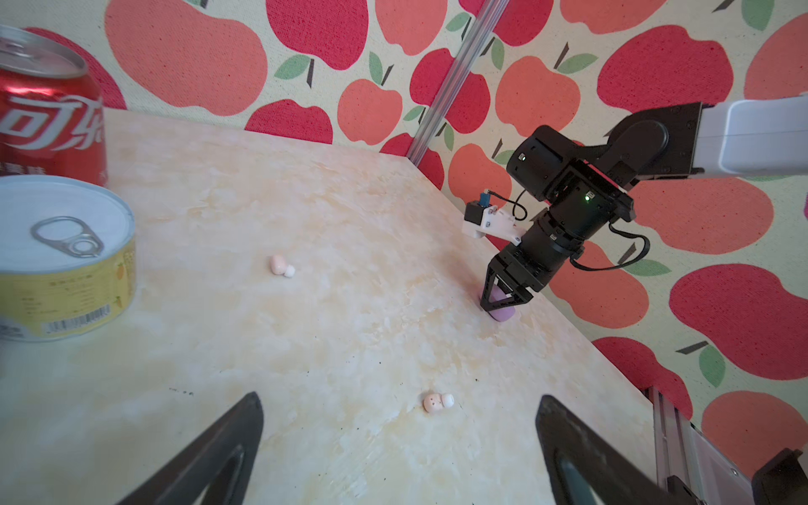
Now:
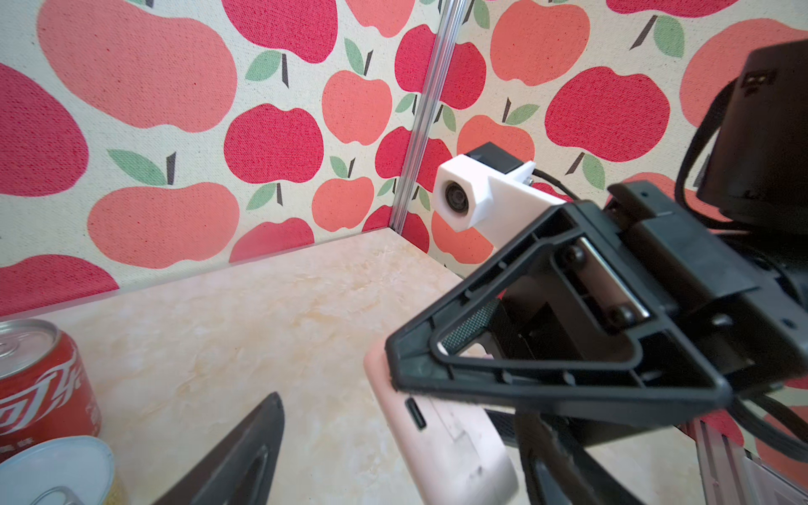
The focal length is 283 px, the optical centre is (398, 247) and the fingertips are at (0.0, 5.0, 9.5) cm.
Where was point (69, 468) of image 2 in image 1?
[86, 208]
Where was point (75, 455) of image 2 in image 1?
[93, 199]
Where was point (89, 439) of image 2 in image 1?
[108, 193]
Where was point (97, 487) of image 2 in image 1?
[116, 234]
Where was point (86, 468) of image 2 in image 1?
[104, 215]
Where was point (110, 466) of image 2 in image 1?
[130, 224]
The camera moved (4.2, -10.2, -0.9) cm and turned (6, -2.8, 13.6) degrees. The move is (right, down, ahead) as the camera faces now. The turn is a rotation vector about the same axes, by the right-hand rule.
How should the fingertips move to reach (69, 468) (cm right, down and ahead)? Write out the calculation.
Same point in image 1: (86, 208)
Lens distortion: small, but non-square pixels can throw off triangulation
Estimated depth ≈ 19.3 cm
Right of the camera ≈ -22.5 cm
Down from the camera ≈ 14.2 cm
Offset = (right, down, depth) - fingertips = (-22.5, 14.2, 19.3) - (0.0, 5.0, 9.5) = (-22.5, 9.2, 9.8) cm
Between the fingers? no
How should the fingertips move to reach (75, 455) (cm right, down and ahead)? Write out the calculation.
Same point in image 1: (93, 199)
Lens distortion: small, but non-square pixels can throw off triangulation
Estimated depth ≈ 19.8 cm
Right of the camera ≈ -22.7 cm
Down from the camera ≈ 13.7 cm
Offset = (right, down, depth) - fingertips = (-22.7, 13.7, 19.8) - (0.0, 5.0, 9.5) = (-22.7, 8.7, 10.3) cm
Between the fingers? no
